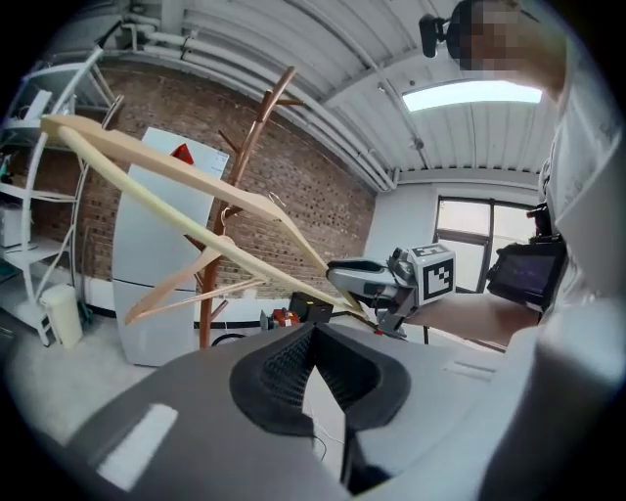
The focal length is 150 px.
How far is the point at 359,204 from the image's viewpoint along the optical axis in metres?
2.475

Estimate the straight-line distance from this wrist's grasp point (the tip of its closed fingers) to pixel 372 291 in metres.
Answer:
0.123

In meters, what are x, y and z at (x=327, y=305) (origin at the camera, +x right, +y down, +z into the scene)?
(0.185, 0.684, 1.741)

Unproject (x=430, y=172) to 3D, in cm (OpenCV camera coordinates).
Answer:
(197.1, -128.9, 189.2)

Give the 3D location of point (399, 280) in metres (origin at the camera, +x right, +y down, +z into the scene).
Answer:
(0.122, 0.042, 0.187)

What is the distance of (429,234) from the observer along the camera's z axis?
1.979 metres

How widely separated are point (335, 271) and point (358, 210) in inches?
98.84

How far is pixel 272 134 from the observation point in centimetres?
138.1

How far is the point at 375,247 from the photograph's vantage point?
8.787ft

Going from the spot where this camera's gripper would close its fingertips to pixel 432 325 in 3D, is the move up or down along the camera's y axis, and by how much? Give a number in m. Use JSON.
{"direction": "down", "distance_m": 0.080}

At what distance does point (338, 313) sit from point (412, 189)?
265.7 cm

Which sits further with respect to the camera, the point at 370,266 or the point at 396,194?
the point at 396,194

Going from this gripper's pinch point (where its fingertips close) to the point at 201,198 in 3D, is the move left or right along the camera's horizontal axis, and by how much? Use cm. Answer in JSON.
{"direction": "left", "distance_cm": 61.8}

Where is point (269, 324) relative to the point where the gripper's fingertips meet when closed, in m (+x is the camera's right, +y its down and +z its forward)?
(-0.392, 0.618, 1.114)

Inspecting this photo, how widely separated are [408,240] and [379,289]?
8.394 feet

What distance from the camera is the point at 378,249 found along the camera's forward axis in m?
2.629

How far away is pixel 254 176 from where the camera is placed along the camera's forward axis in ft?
4.546

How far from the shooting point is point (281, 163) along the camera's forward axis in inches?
59.91

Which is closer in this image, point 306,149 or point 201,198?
point 201,198

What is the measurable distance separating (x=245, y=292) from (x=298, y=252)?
2.650ft

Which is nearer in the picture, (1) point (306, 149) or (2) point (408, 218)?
(1) point (306, 149)

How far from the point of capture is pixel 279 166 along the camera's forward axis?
1517 mm

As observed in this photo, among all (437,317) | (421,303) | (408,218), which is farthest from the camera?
(408,218)

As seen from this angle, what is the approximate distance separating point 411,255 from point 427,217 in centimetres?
258.3

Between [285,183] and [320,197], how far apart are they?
54.2 centimetres

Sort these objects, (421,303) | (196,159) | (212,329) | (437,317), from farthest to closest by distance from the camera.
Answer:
(212,329) > (196,159) > (437,317) > (421,303)

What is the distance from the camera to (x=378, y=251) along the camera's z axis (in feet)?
8.594
